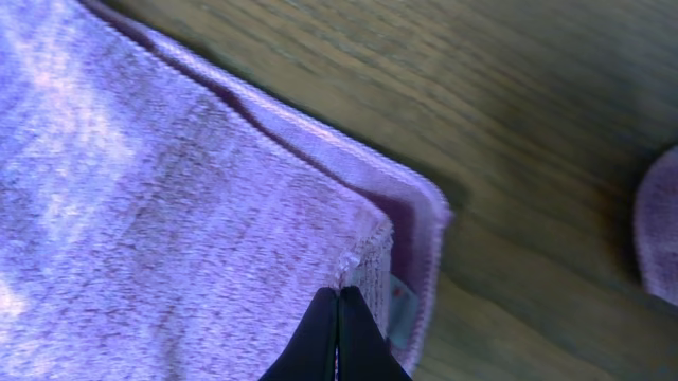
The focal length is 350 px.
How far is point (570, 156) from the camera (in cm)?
14.3
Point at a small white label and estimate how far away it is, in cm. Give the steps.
Pixel: (397, 308)
Edge pixels: (400, 351), (404, 283)
Size in the image = sqrt((404 - 400)^2 + (351 - 283)^2) = 68 px
Actual size ≈ 2.5 cm
Distance = focal length * actual size / size in the image = 350 * 2.5 / 68 = 12.9 cm
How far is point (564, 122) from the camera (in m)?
0.144
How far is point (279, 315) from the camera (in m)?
0.129
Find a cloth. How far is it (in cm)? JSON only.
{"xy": [160, 213], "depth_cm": 12.9}
